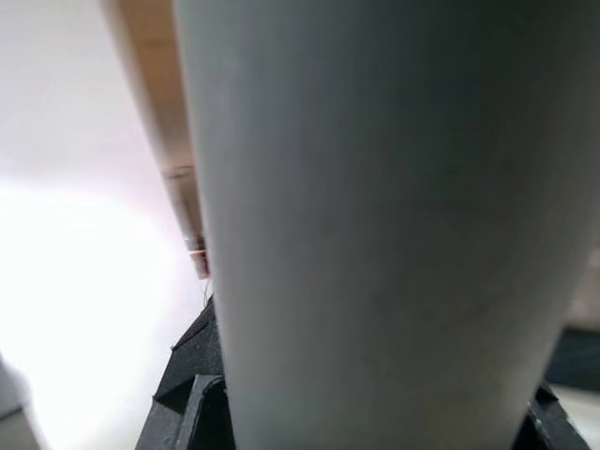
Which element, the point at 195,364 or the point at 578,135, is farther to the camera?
the point at 195,364

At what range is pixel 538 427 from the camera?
6.1 centimetres

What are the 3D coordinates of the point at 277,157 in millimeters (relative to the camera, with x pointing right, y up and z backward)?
(-3, 7, -45)

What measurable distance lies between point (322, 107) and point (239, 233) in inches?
0.82

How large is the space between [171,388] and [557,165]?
2.55 inches

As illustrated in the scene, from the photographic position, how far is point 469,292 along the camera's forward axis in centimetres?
4.7

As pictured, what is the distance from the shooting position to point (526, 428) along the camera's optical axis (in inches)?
2.47

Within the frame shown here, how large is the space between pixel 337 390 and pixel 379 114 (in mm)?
38

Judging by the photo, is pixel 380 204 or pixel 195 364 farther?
pixel 195 364

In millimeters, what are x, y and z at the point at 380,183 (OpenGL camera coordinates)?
(9, 4, -42)

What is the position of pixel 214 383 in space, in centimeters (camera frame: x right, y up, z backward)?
(-1.4, -2.7, -6.3)

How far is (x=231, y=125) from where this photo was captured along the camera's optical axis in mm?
47

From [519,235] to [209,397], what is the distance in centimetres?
5.2

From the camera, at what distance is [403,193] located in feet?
0.138

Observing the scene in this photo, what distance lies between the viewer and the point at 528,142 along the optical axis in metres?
0.041

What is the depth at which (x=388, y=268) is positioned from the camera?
46 mm

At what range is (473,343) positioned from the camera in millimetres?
50

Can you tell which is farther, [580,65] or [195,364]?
[195,364]

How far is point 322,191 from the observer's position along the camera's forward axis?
44mm

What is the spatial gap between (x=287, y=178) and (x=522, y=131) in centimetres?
2.6

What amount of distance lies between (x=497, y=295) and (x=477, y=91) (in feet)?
0.084
